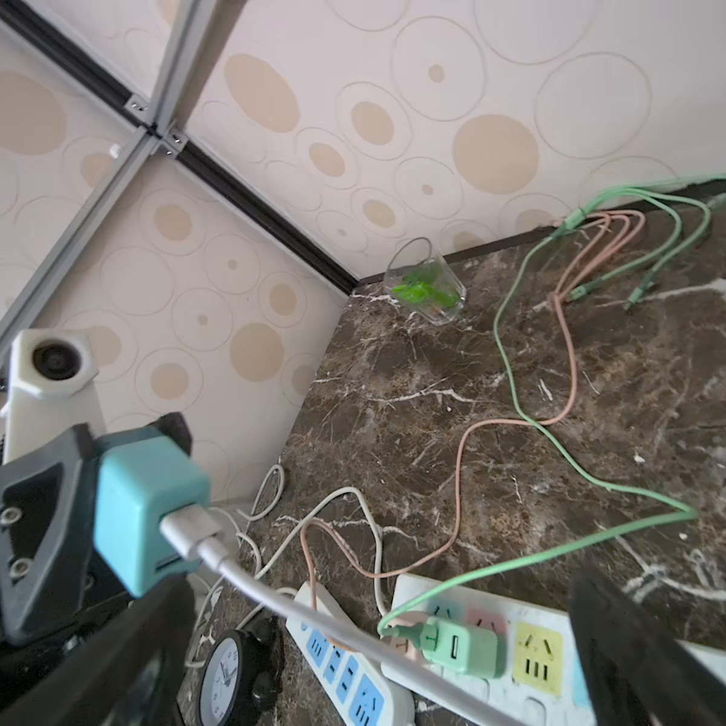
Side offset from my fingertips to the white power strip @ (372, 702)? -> Roughly 9mm left for the white power strip @ (372, 702).
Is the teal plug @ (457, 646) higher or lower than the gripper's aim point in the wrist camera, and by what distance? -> Should be 195mm down.
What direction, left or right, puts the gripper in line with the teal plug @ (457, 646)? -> From what I can see, right.
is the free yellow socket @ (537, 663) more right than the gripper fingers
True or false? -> True.
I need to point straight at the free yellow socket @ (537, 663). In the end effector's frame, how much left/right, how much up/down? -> To line the gripper up with the free yellow socket @ (537, 663) in its own frame, it should move 106mm right and 208mm down.
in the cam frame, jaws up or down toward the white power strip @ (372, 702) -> Down, in the image.
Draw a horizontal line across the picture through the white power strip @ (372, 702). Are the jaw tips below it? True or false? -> False.
